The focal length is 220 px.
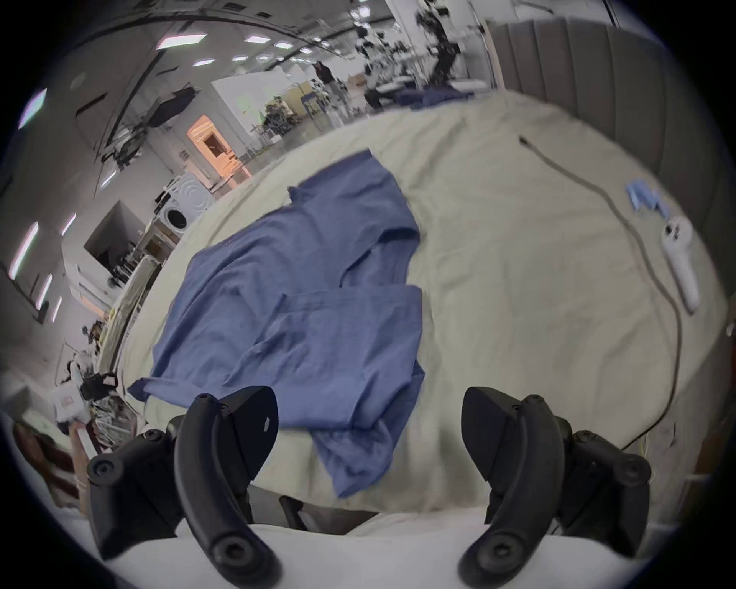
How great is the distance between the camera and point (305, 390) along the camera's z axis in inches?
7.41

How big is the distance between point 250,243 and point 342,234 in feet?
0.724

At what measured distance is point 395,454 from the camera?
14.6 centimetres

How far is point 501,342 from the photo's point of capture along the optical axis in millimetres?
165

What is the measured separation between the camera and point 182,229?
2277mm

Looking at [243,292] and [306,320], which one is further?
[243,292]

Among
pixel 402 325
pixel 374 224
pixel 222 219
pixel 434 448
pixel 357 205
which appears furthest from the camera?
pixel 222 219

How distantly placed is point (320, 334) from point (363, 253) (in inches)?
4.45

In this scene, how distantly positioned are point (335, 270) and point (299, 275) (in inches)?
2.31

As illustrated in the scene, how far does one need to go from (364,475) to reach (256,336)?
0.678ft

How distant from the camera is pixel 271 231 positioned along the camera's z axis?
1.298ft

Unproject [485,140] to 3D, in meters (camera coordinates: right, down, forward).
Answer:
(0.256, -0.336, 0.353)

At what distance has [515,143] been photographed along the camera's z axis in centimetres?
32.0

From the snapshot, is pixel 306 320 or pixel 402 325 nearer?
pixel 402 325

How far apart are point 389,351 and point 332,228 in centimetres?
22.1

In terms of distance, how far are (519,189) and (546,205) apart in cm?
5.0

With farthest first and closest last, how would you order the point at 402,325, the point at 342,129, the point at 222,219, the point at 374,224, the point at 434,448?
the point at 342,129 → the point at 222,219 → the point at 374,224 → the point at 402,325 → the point at 434,448

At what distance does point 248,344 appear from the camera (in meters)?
0.257

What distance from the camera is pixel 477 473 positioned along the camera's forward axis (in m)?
0.116

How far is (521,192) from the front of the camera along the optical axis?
0.805 ft

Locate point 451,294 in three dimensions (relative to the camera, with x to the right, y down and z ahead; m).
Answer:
(0.083, -0.001, 0.207)

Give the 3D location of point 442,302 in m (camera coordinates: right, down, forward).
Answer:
(0.074, 0.008, 0.206)
